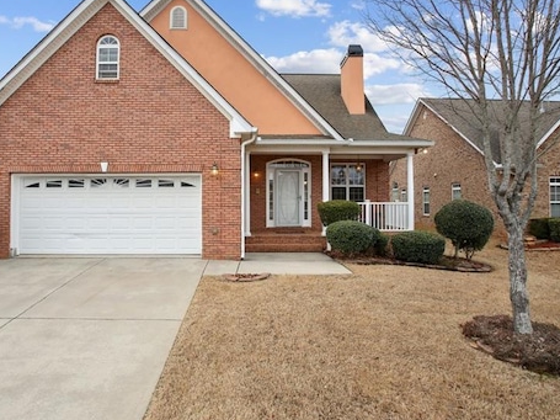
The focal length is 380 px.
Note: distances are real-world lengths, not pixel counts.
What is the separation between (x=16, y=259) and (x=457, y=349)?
9.91 m

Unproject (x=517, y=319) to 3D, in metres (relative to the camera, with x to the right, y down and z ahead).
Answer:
(2.96, 1.38, 5.24)

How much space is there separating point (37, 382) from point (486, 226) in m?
10.7

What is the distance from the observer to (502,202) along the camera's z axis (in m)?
5.14

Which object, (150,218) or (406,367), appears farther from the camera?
(150,218)

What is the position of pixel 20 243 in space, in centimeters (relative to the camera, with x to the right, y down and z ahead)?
(-697, 90, 950)

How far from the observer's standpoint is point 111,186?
9.87 m

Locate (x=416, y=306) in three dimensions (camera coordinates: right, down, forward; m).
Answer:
(2.21, 1.57, 6.63)

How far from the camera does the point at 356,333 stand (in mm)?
5203

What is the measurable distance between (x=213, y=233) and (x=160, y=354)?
18.8ft

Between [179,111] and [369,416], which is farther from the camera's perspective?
[179,111]

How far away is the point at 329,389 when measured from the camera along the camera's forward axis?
371 centimetres

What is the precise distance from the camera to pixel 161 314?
223 inches

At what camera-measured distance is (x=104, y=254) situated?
9830mm

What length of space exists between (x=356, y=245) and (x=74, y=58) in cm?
894

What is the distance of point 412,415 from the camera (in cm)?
337

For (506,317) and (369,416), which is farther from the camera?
(506,317)

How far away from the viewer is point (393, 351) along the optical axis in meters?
4.68

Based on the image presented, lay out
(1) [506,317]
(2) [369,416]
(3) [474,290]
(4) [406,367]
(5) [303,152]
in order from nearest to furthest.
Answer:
(2) [369,416] < (4) [406,367] < (1) [506,317] < (3) [474,290] < (5) [303,152]

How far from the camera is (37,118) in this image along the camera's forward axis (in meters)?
9.33

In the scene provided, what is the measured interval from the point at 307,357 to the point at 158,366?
1.65m

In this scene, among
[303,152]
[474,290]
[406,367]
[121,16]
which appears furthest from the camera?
[303,152]

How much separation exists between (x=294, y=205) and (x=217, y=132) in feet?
16.0
